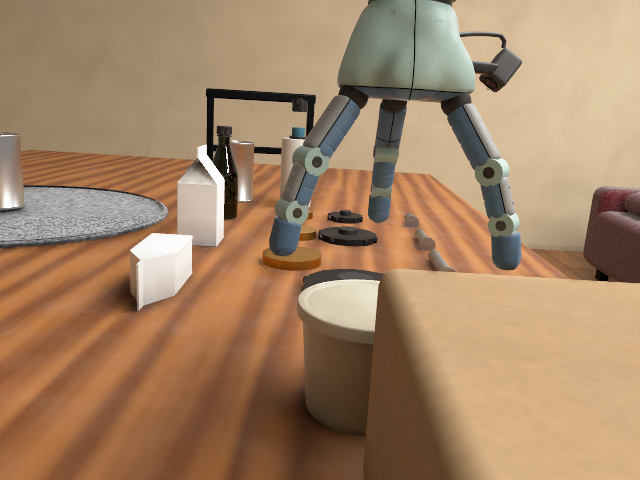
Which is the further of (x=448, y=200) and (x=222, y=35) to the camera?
(x=222, y=35)

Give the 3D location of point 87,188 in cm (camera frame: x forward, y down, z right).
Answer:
(119.6, -10.7, -48.2)

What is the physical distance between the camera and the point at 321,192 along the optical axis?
1366mm

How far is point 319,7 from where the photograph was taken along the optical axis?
3.81m

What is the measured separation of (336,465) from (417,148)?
3810 mm

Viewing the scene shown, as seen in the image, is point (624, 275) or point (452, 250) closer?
point (452, 250)

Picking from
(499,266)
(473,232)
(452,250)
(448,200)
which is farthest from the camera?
(448,200)

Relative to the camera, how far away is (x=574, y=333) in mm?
224

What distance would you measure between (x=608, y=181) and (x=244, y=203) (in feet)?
11.92

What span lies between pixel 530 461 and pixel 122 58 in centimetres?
421.8

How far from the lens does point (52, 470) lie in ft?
1.08

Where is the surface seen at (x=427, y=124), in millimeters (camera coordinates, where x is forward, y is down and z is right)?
(3981, -797, 742)

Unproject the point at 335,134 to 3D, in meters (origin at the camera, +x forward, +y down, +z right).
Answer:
(0.358, -0.066, 0.010)

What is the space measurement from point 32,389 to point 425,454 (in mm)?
351

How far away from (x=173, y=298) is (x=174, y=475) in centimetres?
30.0

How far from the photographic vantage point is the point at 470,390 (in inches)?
6.69

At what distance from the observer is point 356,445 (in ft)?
1.22

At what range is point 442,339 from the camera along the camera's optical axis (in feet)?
0.69

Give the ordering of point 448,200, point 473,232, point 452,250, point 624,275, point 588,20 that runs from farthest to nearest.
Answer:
1. point 588,20
2. point 624,275
3. point 448,200
4. point 473,232
5. point 452,250

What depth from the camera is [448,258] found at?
2.769ft

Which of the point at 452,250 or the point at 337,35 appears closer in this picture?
the point at 452,250

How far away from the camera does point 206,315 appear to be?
0.57 meters

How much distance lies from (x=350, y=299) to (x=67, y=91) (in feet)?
13.46
